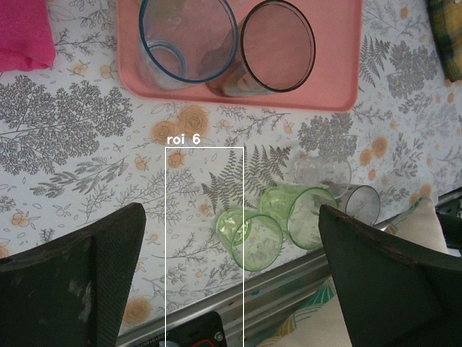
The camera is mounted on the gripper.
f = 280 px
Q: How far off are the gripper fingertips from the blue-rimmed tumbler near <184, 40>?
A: Estimated at 257 mm.
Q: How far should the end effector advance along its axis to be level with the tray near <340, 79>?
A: 346 mm more.
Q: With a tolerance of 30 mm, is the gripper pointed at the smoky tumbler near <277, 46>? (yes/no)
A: no
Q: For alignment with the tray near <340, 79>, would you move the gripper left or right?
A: Right, no doubt.
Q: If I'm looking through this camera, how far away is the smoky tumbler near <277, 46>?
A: Around 303 mm.
